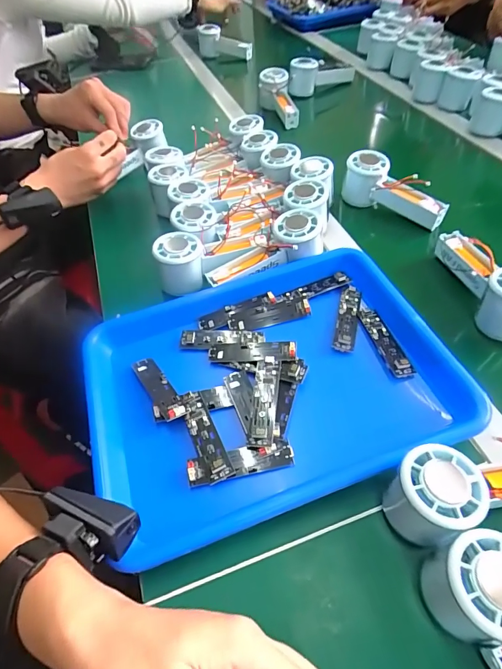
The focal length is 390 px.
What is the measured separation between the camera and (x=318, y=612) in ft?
0.921

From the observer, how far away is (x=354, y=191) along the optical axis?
57.1cm

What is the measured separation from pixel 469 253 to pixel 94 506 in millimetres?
454

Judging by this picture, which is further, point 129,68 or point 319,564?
point 129,68

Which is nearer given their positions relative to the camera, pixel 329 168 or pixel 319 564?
pixel 319 564

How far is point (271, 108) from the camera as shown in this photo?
0.806 metres

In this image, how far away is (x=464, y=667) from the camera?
252mm

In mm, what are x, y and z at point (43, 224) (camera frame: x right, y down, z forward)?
(-307, -164, 578)

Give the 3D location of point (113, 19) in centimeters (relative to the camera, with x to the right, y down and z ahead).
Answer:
(-33.3, -76.6, 95.1)

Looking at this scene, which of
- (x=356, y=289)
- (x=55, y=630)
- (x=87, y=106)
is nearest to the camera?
(x=55, y=630)

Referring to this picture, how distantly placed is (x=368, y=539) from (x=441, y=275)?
34.6 centimetres

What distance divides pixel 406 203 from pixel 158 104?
938 millimetres

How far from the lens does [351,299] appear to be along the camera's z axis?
0.447 m

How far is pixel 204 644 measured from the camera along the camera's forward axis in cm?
19.7

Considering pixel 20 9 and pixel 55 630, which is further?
pixel 20 9

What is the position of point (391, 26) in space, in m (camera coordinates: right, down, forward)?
(0.323, -0.708, 0.897)

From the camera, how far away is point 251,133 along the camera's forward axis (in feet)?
2.013

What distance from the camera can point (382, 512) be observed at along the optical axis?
0.316 metres

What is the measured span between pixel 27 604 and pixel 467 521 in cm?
27.2

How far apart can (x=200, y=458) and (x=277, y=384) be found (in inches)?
3.89

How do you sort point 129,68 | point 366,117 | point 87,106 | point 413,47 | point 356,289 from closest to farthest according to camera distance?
point 356,289 < point 87,106 < point 413,47 < point 366,117 < point 129,68

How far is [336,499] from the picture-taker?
32.6 centimetres

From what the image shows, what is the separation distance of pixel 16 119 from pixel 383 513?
2.645 ft
